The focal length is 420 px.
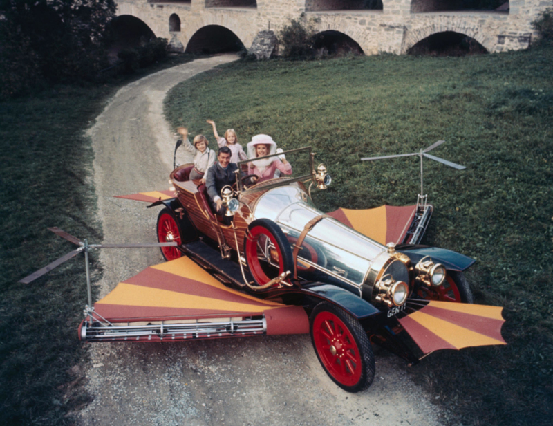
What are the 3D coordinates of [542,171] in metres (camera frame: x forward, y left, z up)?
(6.69, -4.24, 0.66)

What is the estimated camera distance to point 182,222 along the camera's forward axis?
568cm

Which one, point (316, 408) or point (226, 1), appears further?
point (226, 1)

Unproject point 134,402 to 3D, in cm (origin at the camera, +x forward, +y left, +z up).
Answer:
(392, 133, -177)

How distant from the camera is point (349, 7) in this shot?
71.5 feet

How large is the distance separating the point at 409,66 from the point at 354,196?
9137 millimetres

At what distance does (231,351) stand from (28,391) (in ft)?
6.33

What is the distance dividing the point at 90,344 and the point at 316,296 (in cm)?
264

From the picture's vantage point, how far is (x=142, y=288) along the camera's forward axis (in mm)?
4547

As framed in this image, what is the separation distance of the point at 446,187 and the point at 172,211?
441 cm

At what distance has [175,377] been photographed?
13.7 ft

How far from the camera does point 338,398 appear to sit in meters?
3.87

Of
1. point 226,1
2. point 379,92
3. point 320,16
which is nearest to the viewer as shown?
point 379,92

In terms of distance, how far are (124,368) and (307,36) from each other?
18471 millimetres

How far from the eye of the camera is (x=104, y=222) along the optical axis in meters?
7.30

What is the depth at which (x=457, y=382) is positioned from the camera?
391 cm

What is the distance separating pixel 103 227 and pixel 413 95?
8.37 meters

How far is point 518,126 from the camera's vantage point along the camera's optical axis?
8.17 m

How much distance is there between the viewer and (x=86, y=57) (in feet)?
57.7

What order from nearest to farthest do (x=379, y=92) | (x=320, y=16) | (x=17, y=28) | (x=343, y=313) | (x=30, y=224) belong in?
(x=343, y=313), (x=30, y=224), (x=379, y=92), (x=17, y=28), (x=320, y=16)

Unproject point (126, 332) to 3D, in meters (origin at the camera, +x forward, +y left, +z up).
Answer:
(3.97, 1.43, -1.13)

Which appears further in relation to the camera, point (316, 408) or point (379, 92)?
point (379, 92)

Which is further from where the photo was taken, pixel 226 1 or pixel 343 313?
pixel 226 1
